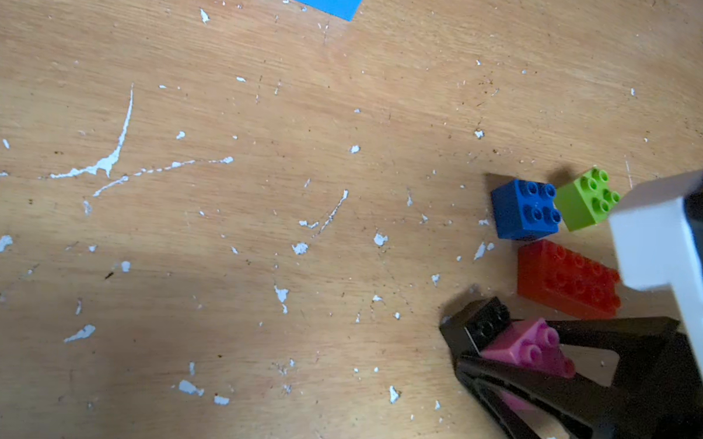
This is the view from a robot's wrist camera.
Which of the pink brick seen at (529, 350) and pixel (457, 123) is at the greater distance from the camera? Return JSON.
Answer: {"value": "pixel (457, 123)"}
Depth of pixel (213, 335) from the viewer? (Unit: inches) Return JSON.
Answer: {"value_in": 6.6}
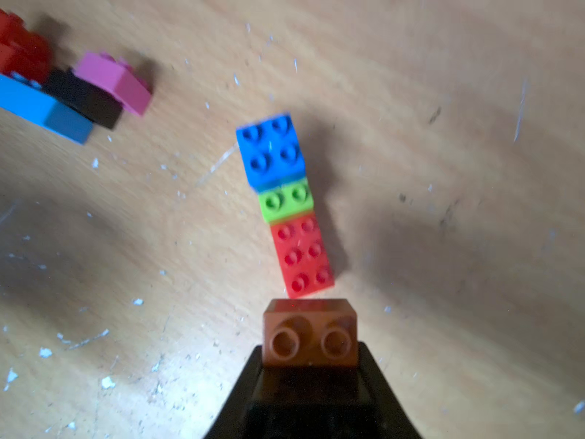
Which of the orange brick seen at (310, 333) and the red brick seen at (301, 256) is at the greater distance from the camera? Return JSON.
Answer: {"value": "red brick"}
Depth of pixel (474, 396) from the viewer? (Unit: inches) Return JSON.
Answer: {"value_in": 6.4}
